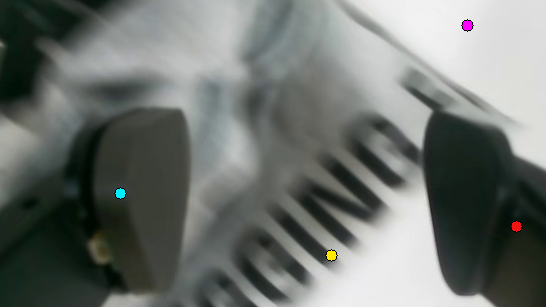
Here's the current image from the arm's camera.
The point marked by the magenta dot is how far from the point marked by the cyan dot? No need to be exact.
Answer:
23 centimeters
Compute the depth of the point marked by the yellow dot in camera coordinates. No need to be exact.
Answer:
23 centimeters
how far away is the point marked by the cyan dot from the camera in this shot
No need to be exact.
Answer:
8 centimeters
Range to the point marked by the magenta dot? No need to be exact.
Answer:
24 centimeters
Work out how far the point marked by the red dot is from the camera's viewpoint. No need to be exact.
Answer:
8 centimeters
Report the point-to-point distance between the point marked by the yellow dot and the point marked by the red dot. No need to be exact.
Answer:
16 centimeters
